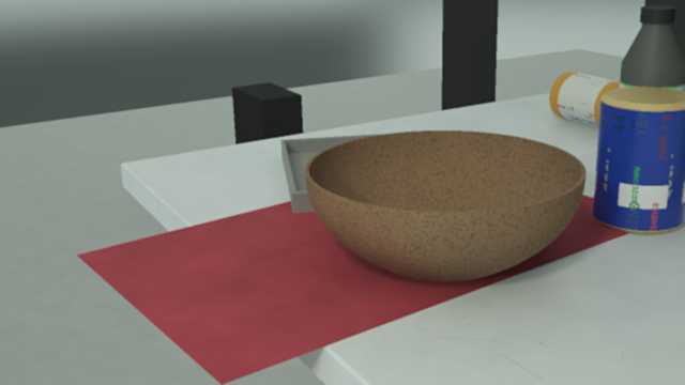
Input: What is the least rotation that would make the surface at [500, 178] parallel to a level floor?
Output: 59°
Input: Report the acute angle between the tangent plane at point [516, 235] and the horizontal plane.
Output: 72°
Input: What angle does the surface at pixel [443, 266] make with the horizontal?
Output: 48°
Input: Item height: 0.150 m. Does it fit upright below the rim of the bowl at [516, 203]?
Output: no
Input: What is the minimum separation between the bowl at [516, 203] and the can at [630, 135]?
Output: 0.041 m
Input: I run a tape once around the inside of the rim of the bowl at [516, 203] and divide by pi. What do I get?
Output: 0.206 m
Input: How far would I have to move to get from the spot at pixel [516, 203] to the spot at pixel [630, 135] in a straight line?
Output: 0.106 m
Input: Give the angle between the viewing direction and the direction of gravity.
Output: 71°
